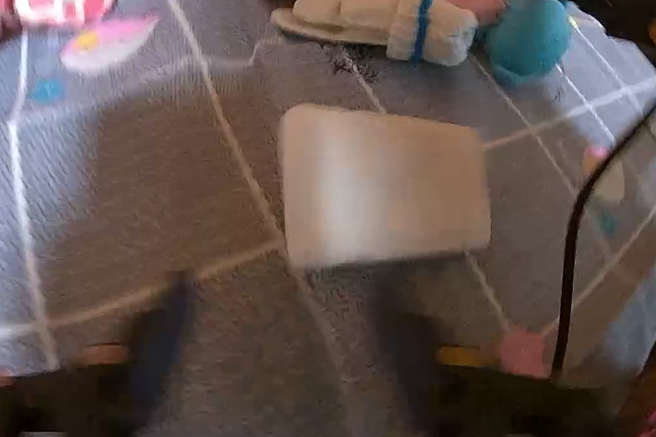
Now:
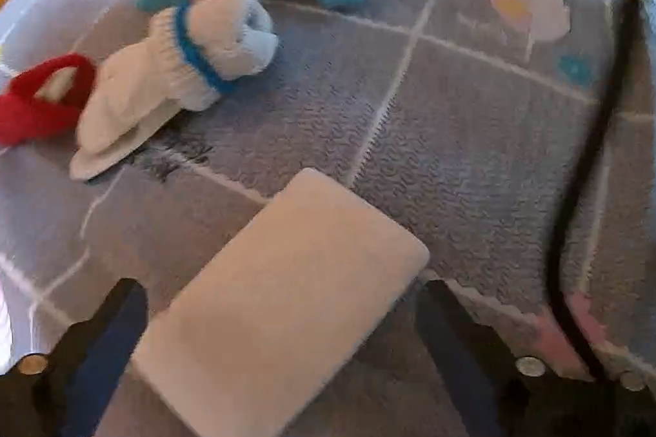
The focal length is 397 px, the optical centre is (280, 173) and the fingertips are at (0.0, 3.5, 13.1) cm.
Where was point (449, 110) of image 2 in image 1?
[525, 178]
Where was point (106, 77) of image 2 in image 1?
out of view
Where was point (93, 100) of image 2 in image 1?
out of view
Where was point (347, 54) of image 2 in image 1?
[488, 105]
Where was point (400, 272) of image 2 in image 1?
[467, 234]
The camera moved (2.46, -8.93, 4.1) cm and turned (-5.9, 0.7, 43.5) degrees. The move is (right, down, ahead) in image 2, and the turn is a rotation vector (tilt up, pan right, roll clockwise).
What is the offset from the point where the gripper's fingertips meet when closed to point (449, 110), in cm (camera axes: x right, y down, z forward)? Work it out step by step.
Same point in image 1: (525, 178)
Lens distortion: too large to triangulate
Depth by eye ≈ 15.8 cm
Right of the camera ≈ 7.3 cm
Down from the camera ≈ -2.7 cm
From the fingertips = (right, down, depth) - fingertips = (7.3, -2.7, 15.8) - (0.0, 3.5, 13.1) = (7.3, -6.2, 2.7) cm
Between the fingers? no
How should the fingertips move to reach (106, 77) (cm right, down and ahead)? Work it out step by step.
Same point in image 1: out of view, so can't triangulate
Depth by eye ≈ 18.0 cm
Right of the camera ≈ -8.7 cm
Down from the camera ≈ -4.8 cm
From the fingertips = (right, down, depth) - fingertips = (-8.7, -4.8, 18.0) - (0.0, 3.5, 13.1) = (-8.7, -8.3, 4.9) cm
Between the fingers? no
